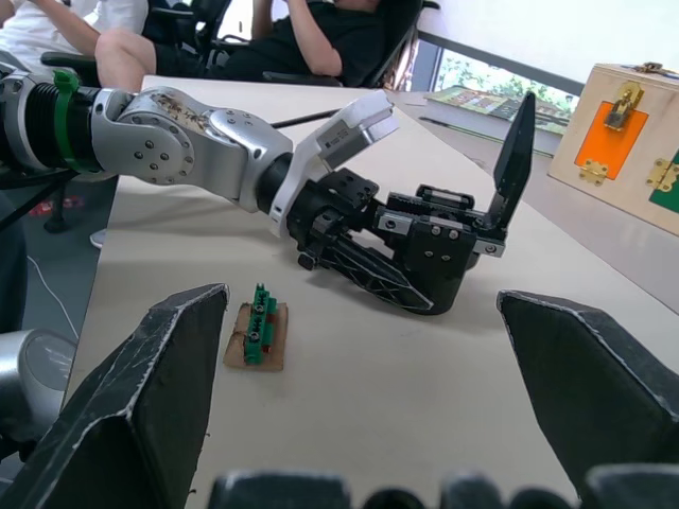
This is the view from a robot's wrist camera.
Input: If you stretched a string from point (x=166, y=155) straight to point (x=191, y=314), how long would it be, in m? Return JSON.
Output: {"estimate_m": 0.221}
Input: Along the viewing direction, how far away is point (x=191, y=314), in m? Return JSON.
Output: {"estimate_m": 0.080}
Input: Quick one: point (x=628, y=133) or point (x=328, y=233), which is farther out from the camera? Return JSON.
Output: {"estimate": "point (x=628, y=133)"}
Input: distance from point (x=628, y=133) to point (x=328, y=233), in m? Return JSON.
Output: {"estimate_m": 0.377}
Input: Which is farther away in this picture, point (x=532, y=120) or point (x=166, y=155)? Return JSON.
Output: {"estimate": "point (x=166, y=155)"}
